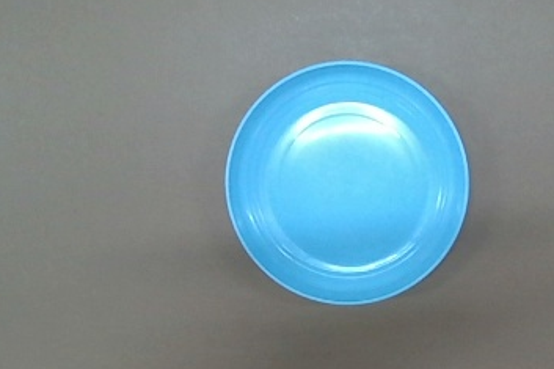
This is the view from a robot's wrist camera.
How broad is the blue plate?
19.5 cm
